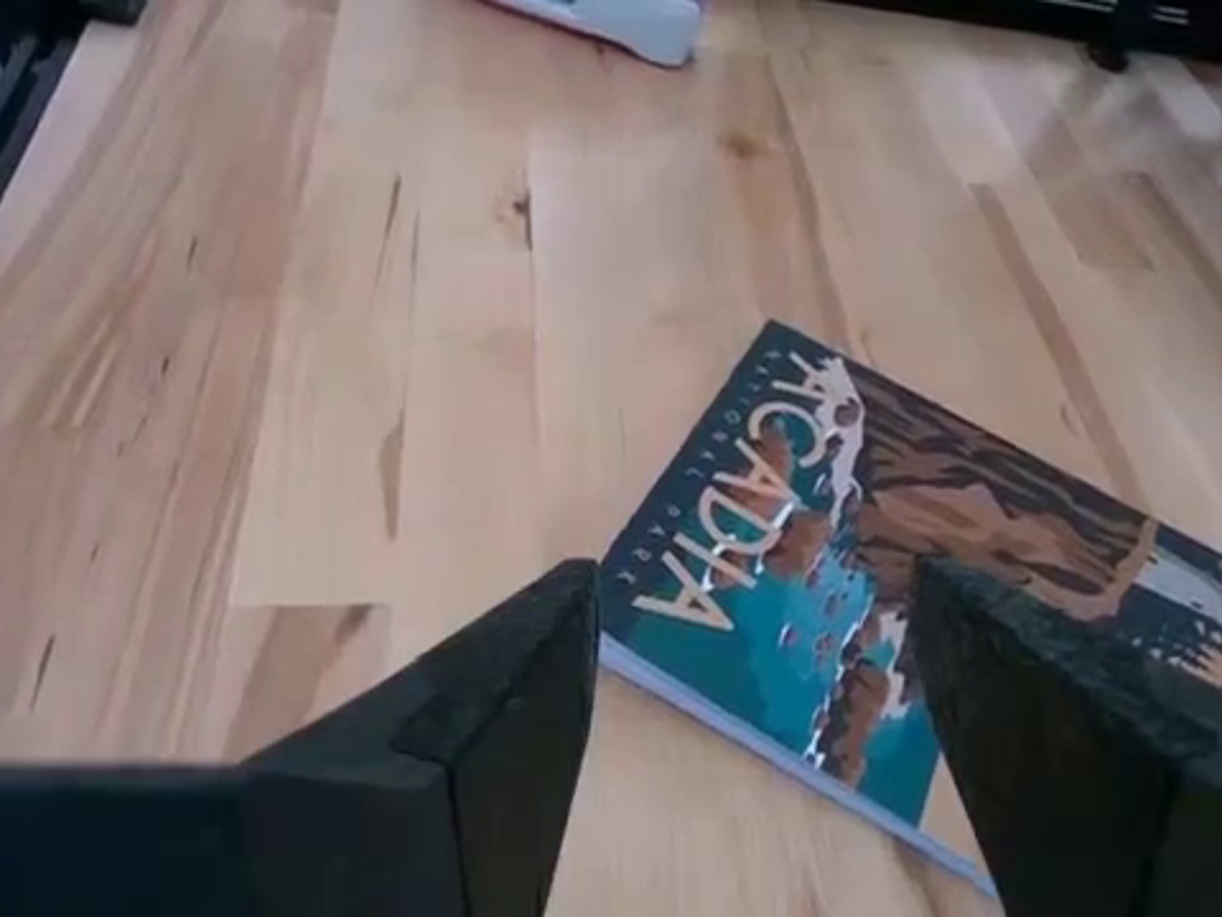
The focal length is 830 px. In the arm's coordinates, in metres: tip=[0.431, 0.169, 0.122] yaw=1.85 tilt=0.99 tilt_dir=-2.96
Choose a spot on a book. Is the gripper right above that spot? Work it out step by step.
Book: at (828, 482)
Where the gripper would land: (650, 818)
Gap right in the image: about 0.059 m
Gap up in the image: about 0.113 m
Image right, in the arm's axes = (cos(yaw), sin(yaw)) = (cos(1.85), sin(1.85)) = (-0.276, 0.961)
Image up, in the arm's axes = (-sin(yaw), cos(yaw)) = (-0.961, -0.276)
Move = gap right * image right + gap up * image up = 0.059 * (-0.276, 0.961) + 0.113 * (-0.961, -0.276) = (-0.125, 0.026) m
New position = tip + move = (0.431, 0.169) + (-0.125, 0.026) = (0.306, 0.195) m
Length of the move = sqrt((-0.125)^2 + 0.026^2) = 0.128 m
Lined up (within 0.02 m)? 0.128 >= 0.02, so no
